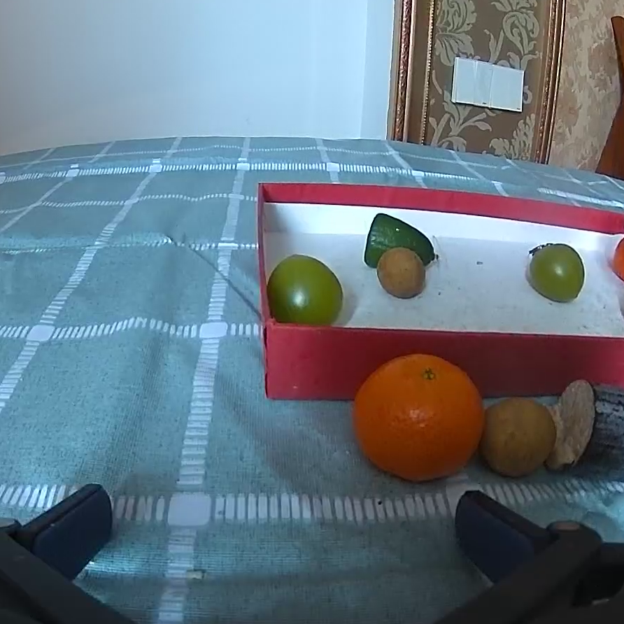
How wide does the large orange at 417,412 measure? Measure in cm. Round it. 4
If you stretched a string from the red box at 518,343 straight to the small round brown fruit at 397,270, how long would it be? Measure in cm. Round it. 9
Estimate how far from the lens the red box at 518,343 is. Measure in cm. Round it. 19
Which is nearest the camera out of the small round brown fruit at 397,270 and the large orange at 417,412? large orange
